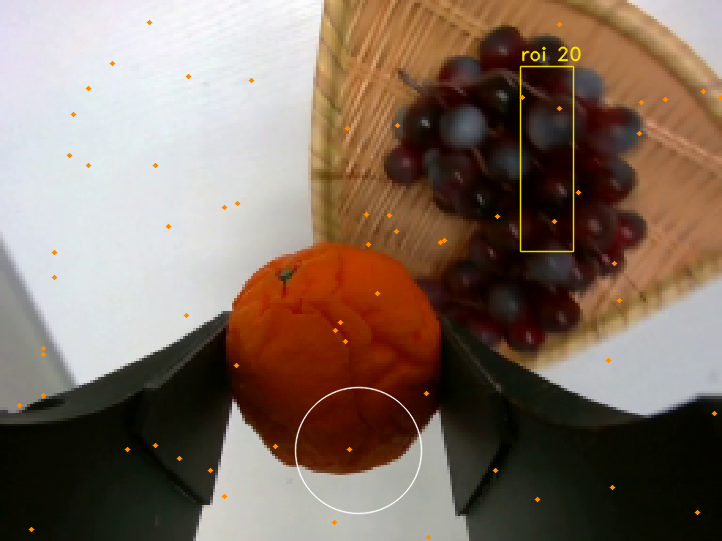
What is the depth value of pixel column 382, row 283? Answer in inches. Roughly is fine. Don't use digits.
Five inches
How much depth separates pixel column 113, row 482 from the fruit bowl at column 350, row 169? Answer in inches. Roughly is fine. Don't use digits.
Six inches
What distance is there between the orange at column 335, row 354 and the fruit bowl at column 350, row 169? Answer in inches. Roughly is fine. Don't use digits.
Six inches
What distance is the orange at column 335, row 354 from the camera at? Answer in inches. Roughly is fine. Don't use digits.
Four inches
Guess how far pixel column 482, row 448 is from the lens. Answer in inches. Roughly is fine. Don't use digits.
Four inches
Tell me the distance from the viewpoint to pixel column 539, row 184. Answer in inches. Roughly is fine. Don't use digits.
Seven inches
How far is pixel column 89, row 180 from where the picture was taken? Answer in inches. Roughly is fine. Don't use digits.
Eleven inches
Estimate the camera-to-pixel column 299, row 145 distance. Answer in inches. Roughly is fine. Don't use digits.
Ten inches
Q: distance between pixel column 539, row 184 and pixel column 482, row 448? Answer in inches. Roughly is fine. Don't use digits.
Five inches
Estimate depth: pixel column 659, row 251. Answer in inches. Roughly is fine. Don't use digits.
Nine inches
